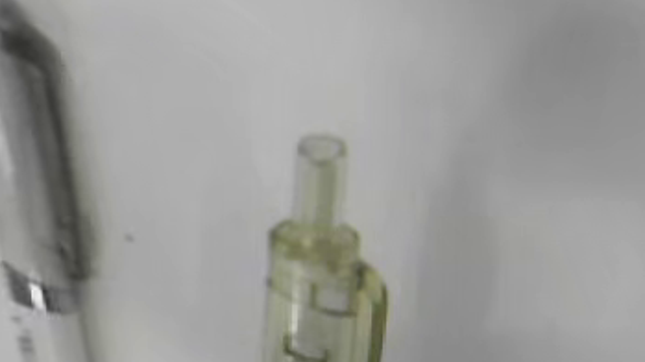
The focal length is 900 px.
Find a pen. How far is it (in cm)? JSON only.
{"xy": [4, 63], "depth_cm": 15.1}
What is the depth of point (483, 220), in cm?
15.5
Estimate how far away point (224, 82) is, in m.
0.154
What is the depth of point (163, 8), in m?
0.151
